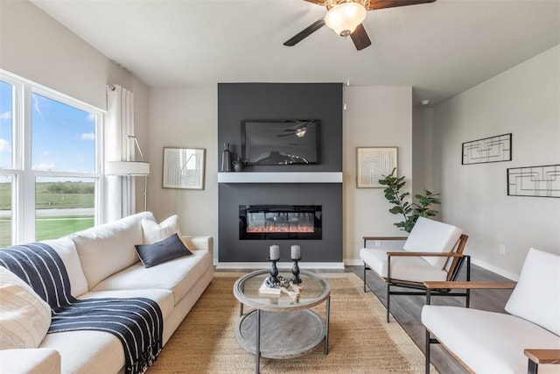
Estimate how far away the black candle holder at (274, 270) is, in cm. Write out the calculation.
Endpoints: (270, 257), (272, 286)
Actual span ≈ 23.7 cm
Apparent span = √((272 − 270)² + (286 − 257)²) = 29 px
Focal length ≈ 250 px
Distance = focal length × actual span ÷ apparent span = 250 × 23.7 ÷ 29 = 204.3 cm
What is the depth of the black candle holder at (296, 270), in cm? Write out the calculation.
Endpoints: (296, 259), (296, 284)
Actual span ≈ 21.7 cm
Apparent span = 284 − 259 = 25 px
Distance = focal length × actual span ÷ apparent span = 250 × 21.7 ÷ 25 = 217.0 cm
